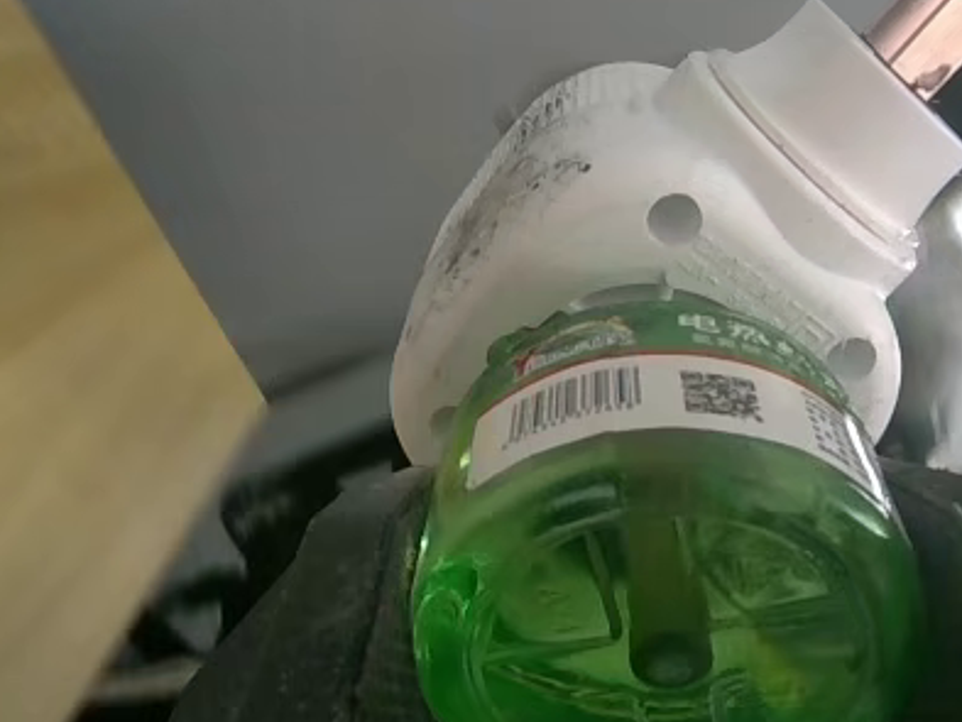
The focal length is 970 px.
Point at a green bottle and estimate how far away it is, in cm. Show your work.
Pixel: (664, 591)
Edge pixels: (416, 586), (899, 528)
Span in the image = √((899 − 416)² + (586 − 528)²) = 486 px
True span ≈ 3.8 cm
Depth = focal length × true span / span in the image = 970 × 3.8 / 486 = 7.6 cm
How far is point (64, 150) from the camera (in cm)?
44.5
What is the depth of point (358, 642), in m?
0.07
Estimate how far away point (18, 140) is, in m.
0.42
